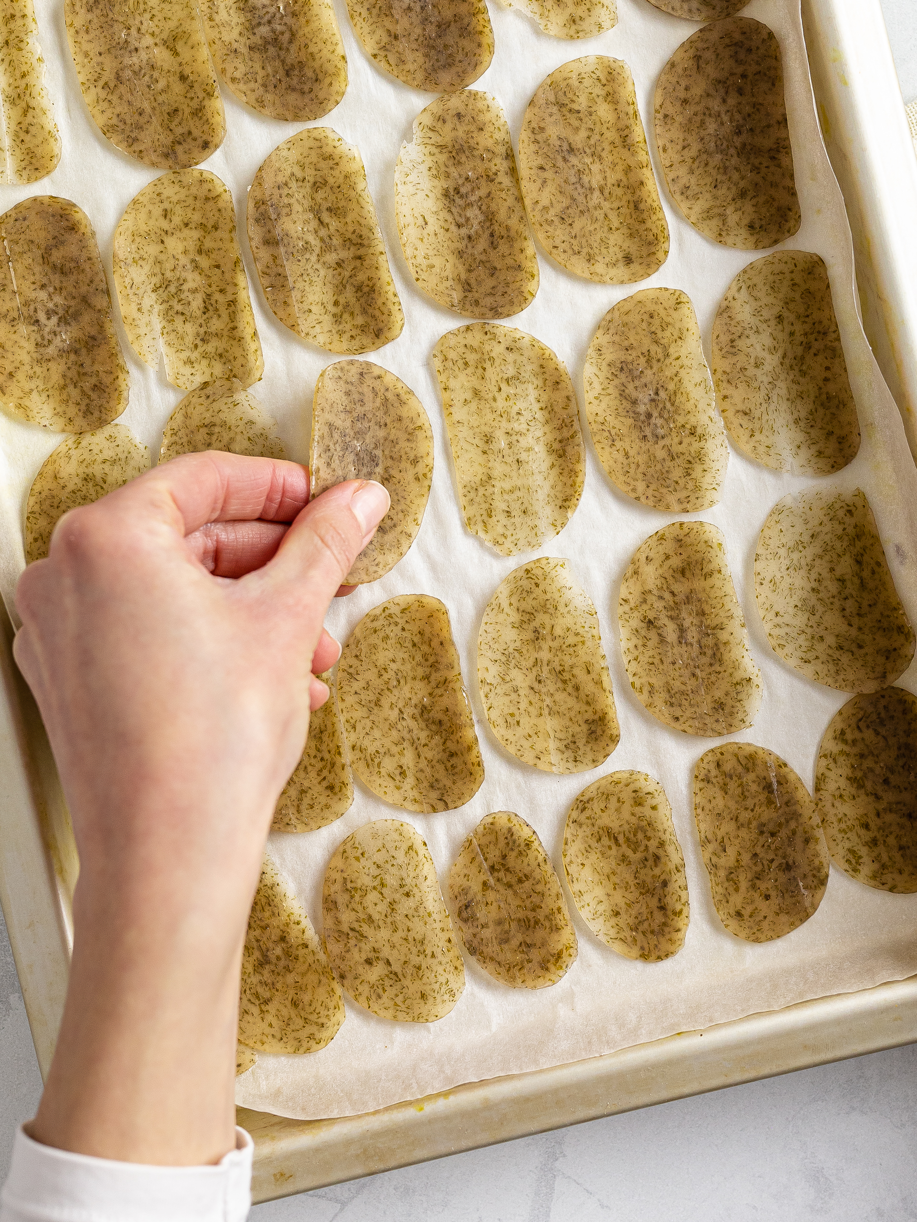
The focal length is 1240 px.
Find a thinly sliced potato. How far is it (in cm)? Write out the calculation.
Pixel: (511, 435)
Endpoints: (487, 323), (533, 548)
Size in pixels = √((533 − 487)² + (548 − 323)²) = 230 px
Real size ≈ 7.5 cm
Distance = focal length × real size / size in pixels = 1240 × 7.5 / 230 = 40.4 cm
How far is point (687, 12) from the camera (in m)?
0.40
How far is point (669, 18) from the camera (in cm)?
40.5
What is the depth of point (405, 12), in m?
0.40
